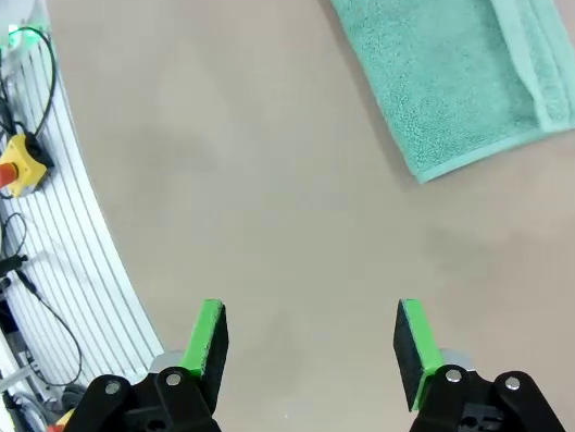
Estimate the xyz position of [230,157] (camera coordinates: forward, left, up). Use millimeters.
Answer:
(329, 48, 49)

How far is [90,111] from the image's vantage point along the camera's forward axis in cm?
36.5

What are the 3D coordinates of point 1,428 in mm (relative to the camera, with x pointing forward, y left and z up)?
(744, 773, -565)

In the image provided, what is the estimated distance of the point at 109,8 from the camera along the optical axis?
0.338 metres

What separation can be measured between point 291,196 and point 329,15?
5.88 inches

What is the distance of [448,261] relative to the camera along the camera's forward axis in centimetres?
29.2

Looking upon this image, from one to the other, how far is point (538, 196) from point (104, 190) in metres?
0.398

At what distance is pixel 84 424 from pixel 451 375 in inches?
3.78

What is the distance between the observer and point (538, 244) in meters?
0.268

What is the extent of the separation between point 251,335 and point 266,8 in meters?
0.289

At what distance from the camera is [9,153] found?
0.517m

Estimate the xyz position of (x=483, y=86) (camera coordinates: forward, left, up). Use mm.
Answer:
(259, -145, 97)

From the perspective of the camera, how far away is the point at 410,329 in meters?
0.120

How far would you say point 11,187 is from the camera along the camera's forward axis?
0.530 metres

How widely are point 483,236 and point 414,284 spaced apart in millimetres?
67

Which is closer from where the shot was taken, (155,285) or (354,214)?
(354,214)

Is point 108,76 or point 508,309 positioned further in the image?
point 108,76

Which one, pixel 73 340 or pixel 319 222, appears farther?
pixel 73 340

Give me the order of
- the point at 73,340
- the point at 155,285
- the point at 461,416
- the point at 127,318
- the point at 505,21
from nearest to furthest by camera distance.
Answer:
1. the point at 461,416
2. the point at 505,21
3. the point at 155,285
4. the point at 127,318
5. the point at 73,340

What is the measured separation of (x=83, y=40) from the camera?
35.4 centimetres

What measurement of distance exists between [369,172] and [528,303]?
0.173m

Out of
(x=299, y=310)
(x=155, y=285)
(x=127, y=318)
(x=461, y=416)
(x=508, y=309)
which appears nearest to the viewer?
(x=461, y=416)

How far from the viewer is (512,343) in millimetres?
286
